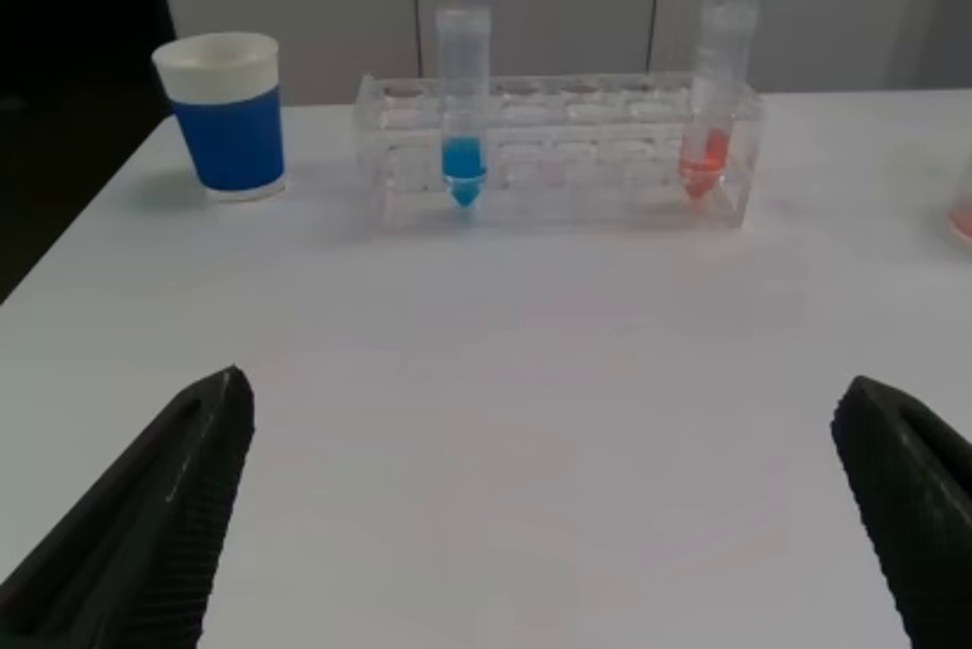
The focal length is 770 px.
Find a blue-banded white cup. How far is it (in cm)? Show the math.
Location: (217, 67)
Opposite edges: (180, 120), (280, 114)
Apparent size = √((280 − 180)² + (120 − 114)²) = 100 px
True size ≈ 6.3 cm
Depth = focal length × true size ÷ apparent size = 770 × 6.3 ÷ 100 = 48.5 cm
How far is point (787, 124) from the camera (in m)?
0.604
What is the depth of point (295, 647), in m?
0.260
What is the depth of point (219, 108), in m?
0.477
